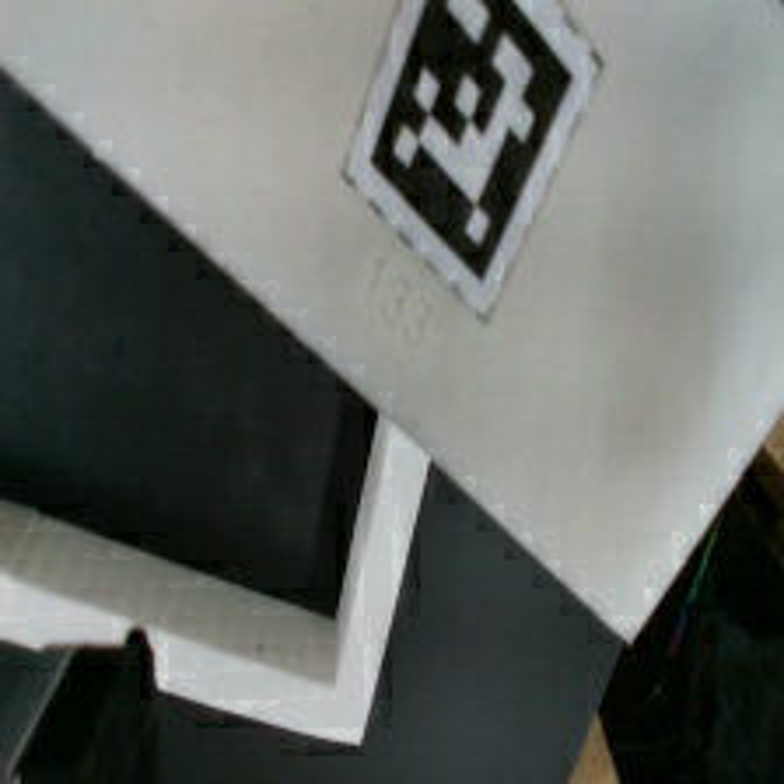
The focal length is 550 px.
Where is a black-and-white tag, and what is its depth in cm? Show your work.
Location: (470, 110)
Endpoints: (371, 91), (552, 174)
Size in the image = sqrt((552 - 371)^2 + (174 - 91)^2) = 199 px
Physical size ≈ 2.6 cm
Depth = focal length * physical size / size in the image = 550 * 2.6 / 199 = 7.2 cm
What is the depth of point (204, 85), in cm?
7.2
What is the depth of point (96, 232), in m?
0.244
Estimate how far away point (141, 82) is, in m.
0.072
